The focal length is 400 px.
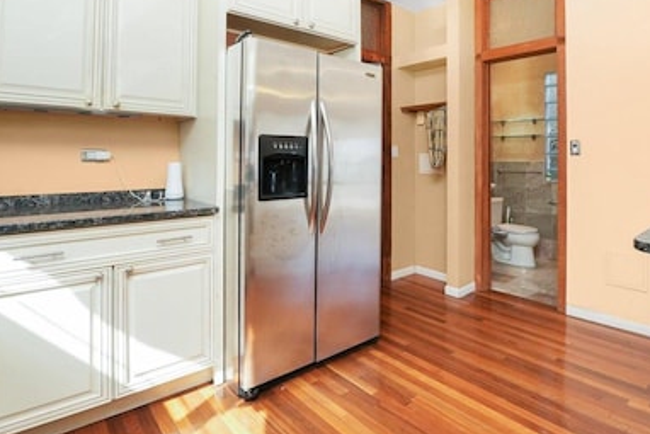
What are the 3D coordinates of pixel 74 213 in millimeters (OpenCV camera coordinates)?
(-1153, -33, 1927)

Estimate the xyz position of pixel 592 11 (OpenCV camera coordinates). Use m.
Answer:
(1.96, -1.50, 2.62)

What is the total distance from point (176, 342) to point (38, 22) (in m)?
1.64

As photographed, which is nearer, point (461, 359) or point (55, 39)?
point (55, 39)

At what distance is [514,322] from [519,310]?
0.27m

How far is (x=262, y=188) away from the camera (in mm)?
2012

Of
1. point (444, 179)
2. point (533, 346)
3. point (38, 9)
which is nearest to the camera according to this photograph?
point (38, 9)

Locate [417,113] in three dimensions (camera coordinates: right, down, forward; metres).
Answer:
(0.97, -1.09, 3.93)

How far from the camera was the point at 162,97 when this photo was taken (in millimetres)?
2156

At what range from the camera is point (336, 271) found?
2.33 metres

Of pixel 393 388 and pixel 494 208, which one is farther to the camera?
pixel 494 208

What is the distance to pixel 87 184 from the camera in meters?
2.32

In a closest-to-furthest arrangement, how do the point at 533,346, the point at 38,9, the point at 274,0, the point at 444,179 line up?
the point at 38,9
the point at 274,0
the point at 533,346
the point at 444,179

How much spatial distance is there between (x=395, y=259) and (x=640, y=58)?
8.31 ft

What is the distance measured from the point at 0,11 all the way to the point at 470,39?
126 inches

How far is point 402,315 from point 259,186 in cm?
168

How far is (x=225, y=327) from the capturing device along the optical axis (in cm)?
221

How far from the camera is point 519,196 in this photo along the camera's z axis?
488cm

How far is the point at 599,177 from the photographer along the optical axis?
274 centimetres

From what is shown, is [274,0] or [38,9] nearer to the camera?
[38,9]

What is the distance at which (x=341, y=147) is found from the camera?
2227 millimetres

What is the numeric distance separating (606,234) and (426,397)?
185 cm

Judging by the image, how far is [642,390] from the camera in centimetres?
204
